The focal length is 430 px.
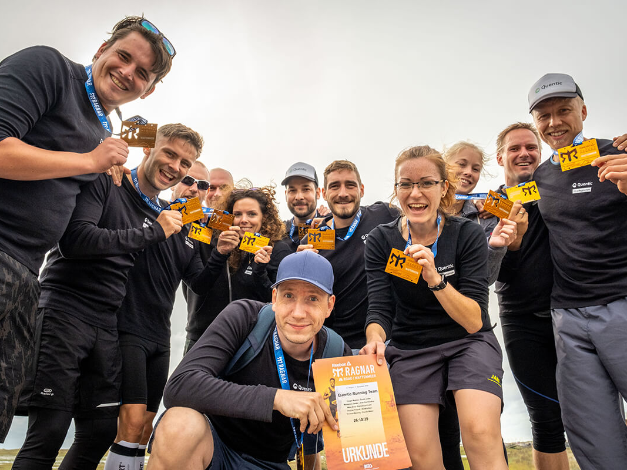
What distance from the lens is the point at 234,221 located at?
466 cm

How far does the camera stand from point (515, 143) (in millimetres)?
4252

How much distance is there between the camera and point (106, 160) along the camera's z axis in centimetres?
258

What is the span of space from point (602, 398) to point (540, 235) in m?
1.32

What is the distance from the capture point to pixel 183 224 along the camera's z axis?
3639mm

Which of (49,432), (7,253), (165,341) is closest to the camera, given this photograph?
(7,253)

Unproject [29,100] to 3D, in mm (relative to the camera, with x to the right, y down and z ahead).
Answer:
(-1536, -725, 2325)

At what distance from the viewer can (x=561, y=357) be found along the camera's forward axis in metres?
3.11

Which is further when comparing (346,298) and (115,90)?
(346,298)

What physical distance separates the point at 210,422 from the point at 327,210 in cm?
303

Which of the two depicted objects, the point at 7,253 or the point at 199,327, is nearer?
the point at 7,253

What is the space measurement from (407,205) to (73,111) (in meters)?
2.32

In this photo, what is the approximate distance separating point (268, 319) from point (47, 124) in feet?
5.86

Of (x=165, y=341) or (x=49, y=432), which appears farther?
(x=165, y=341)

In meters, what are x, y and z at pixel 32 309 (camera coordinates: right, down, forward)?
(-1.62, 0.43, 2.48)

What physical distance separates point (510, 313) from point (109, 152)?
133 inches

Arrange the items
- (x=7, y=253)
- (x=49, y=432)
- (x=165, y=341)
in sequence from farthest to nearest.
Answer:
(x=165, y=341)
(x=49, y=432)
(x=7, y=253)

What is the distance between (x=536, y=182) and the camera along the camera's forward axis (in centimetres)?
358

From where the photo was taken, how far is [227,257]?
427cm

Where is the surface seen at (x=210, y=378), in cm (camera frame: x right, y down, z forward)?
(-58, 80, 240)

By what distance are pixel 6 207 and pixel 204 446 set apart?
1687 mm

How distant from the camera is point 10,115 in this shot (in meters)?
2.23

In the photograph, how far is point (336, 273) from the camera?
4.15 meters
